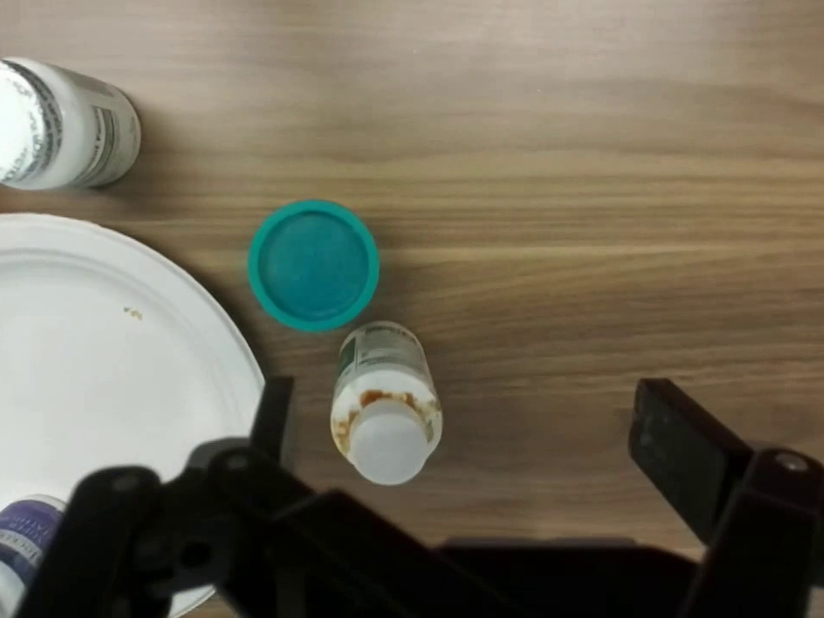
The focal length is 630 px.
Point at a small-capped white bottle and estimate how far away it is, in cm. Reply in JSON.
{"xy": [384, 415], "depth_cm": 21.0}
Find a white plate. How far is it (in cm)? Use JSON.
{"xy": [38, 359], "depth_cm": 31.0}
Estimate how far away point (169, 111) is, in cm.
28.3
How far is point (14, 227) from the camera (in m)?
0.28
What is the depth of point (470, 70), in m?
0.27
